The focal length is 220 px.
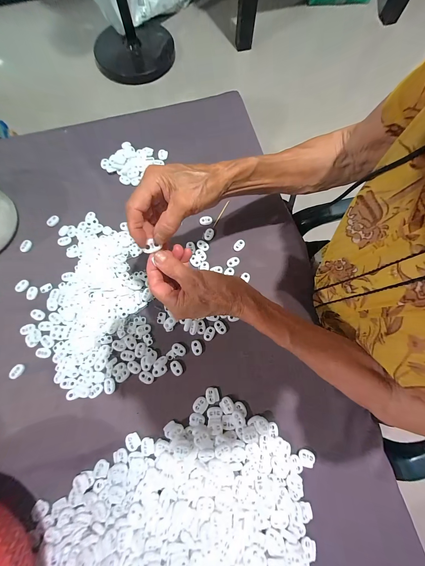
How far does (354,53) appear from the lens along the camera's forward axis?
4.982 ft

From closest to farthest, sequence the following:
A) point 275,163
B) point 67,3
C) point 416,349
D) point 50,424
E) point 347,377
point 416,349
point 347,377
point 275,163
point 50,424
point 67,3

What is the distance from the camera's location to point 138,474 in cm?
29.7

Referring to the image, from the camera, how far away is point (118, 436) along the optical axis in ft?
1.030

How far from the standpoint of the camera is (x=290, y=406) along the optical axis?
32.8 centimetres

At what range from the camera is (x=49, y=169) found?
0.423 m

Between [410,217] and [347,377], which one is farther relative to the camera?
[347,377]

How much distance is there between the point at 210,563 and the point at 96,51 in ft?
6.262

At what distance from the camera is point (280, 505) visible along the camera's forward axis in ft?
0.935

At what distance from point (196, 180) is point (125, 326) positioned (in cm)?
24.6

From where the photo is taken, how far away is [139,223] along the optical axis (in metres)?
0.224

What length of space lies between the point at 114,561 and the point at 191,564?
8.8 centimetres

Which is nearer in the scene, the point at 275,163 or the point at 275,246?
the point at 275,163

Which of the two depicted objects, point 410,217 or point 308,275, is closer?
point 410,217

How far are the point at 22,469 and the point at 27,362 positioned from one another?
0.140 m

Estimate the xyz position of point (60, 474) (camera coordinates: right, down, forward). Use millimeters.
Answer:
(-207, 261, 301)

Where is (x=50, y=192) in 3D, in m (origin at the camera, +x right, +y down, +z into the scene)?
(-0.298, -0.167, 0.408)

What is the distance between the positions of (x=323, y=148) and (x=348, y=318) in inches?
9.07

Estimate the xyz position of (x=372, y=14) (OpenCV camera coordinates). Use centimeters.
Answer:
(98.4, -165.0, 135.6)

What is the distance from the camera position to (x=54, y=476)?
0.301 m

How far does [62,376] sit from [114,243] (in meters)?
0.219

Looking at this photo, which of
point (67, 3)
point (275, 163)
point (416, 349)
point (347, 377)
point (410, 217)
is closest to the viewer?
point (416, 349)

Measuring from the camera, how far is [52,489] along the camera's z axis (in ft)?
0.974
